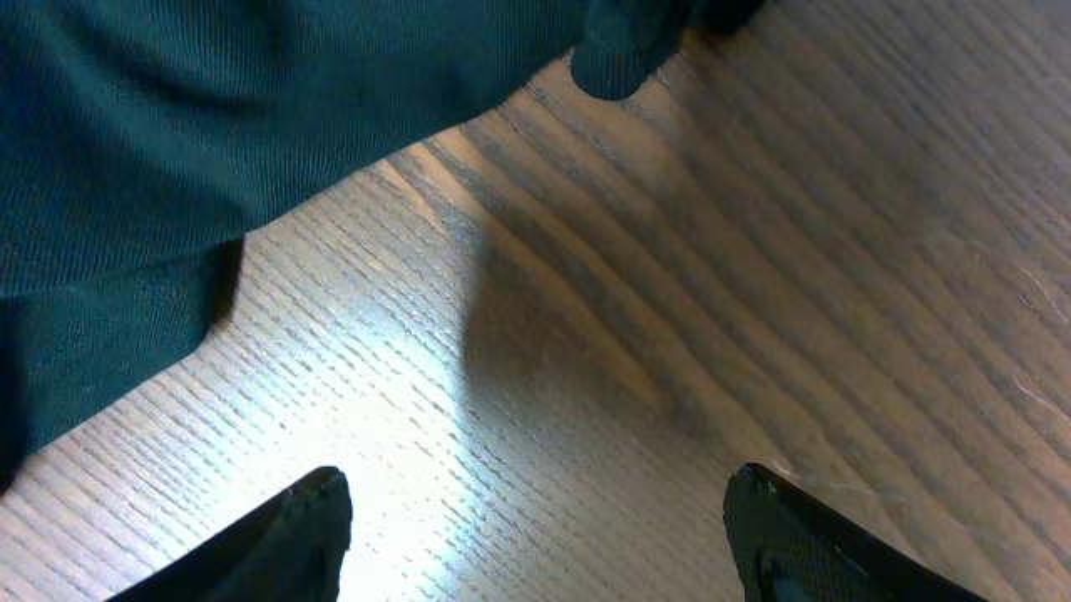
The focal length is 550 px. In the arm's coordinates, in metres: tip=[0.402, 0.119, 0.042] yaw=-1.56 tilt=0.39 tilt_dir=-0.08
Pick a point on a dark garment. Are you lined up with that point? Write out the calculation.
Dark garment: at (194, 109)
Going straight down, the gripper lands at: (529, 414)
Offset right in the image: about -0.074 m
Offset up in the image: about 0.073 m
Image right, in the arm's axes = (cos(yaw), sin(yaw)) = (cos(-1.56), sin(-1.56)) = (0.011, -1.000)
Image up, in the arm's axes = (-sin(yaw), cos(yaw)) = (1.000, 0.011)
Move = offset right * image right + offset up * image up = -0.074 * (0.011, -1.000) + 0.073 * (1.000, 0.011) = (0.072, 0.075) m
Goal = tip + move = (0.402, 0.119) + (0.072, 0.075) = (0.474, 0.194) m
Length of the move = sqrt(0.072^2 + 0.075^2) = 0.104 m
Lined up (within 0.02 m)? 0.104 >= 0.02, so no
